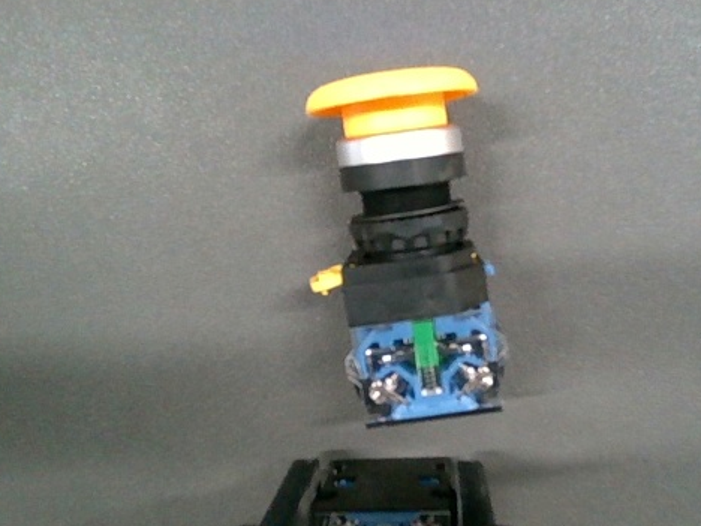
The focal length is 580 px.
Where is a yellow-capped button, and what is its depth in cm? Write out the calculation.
Location: (403, 99)
Edge pixels: (308, 113), (477, 89)
Size in pixels = sqrt((477 - 308)^2 + (113 - 89)^2) = 171 px
Physical size: about 3.7 cm
Depth = focal length * physical size / size in pixels = 580 * 3.7 / 171 = 12.5 cm
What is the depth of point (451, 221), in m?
0.131
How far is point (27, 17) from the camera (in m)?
0.145
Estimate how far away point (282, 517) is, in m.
0.129
